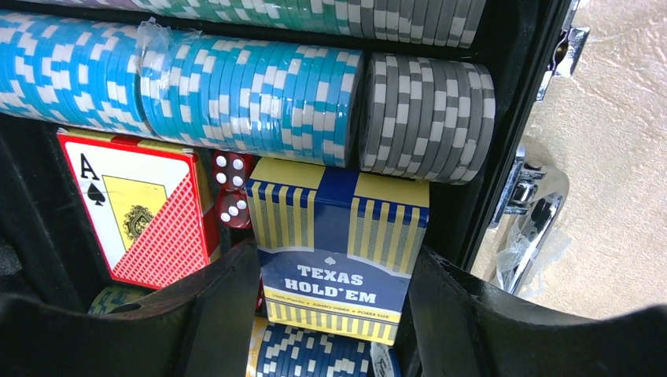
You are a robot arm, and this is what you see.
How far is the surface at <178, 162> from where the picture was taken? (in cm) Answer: 14.4 centimeters
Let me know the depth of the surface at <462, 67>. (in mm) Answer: 100 millimeters
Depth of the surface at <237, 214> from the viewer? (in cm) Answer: 15.2 centimeters
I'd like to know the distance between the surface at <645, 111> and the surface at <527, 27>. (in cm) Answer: 8.0 centimeters
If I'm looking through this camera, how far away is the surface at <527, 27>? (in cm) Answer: 8.5 centimeters
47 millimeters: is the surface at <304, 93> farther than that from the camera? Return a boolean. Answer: true
